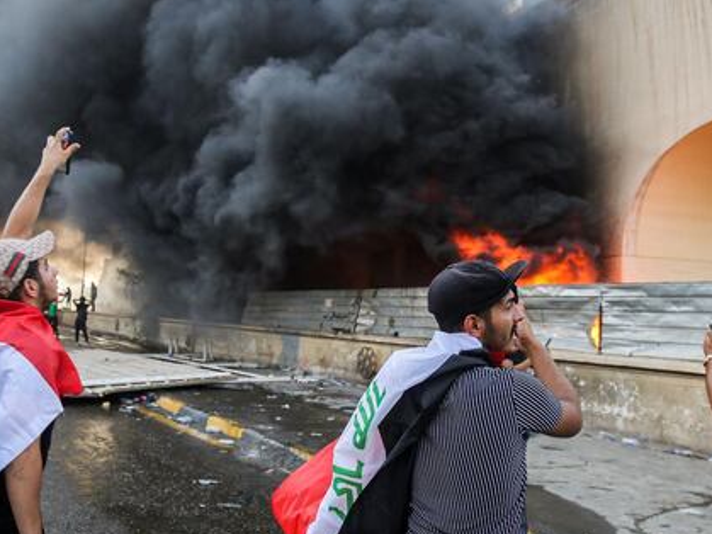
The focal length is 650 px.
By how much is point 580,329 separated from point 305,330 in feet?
26.7

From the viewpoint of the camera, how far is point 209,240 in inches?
742

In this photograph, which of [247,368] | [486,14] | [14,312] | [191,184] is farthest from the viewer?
[191,184]

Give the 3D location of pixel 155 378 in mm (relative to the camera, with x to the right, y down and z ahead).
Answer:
(-2979, 1640, 9414)

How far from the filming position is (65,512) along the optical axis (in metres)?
4.10

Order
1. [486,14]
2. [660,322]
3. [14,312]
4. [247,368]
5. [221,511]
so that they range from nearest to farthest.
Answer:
1. [14,312]
2. [221,511]
3. [660,322]
4. [247,368]
5. [486,14]

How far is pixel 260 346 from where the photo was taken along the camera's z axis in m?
14.3

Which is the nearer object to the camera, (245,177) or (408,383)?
(408,383)

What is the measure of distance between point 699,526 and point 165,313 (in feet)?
66.4

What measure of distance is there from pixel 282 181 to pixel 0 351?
14441mm

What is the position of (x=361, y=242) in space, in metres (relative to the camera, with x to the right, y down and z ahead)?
(0.10, -0.71, 18.68)

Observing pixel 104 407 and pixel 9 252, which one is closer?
pixel 9 252

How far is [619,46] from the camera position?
12.2 meters

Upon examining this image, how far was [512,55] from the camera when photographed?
48.7 feet

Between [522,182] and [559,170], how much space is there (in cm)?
87

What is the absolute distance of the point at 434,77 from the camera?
599 inches

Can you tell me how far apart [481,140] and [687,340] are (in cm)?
866

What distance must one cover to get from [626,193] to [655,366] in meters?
5.58

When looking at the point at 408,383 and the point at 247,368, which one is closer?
the point at 408,383

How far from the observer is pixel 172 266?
2152 cm

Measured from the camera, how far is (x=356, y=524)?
1.52 m

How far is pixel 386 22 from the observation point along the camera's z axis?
16.1m

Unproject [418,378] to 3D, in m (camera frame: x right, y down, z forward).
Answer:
(0.14, 0.25, 1.48)
